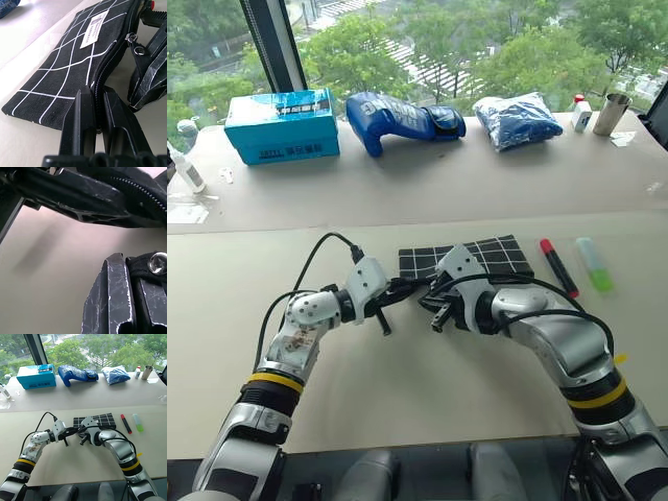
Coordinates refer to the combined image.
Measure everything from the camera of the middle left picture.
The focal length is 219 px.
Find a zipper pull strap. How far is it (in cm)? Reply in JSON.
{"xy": [164, 266], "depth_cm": 7.2}
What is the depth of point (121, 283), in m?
0.071
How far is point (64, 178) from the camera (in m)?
0.100
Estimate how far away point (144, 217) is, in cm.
10.3
